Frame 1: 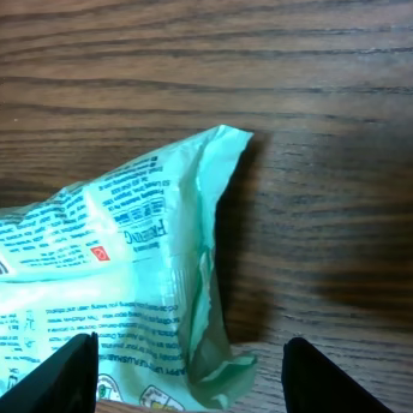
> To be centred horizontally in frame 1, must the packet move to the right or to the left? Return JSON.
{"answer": "right"}
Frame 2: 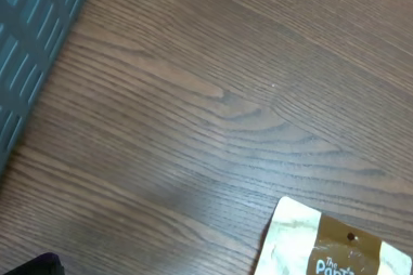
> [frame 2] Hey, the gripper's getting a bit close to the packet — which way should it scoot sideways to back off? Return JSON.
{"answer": "left"}
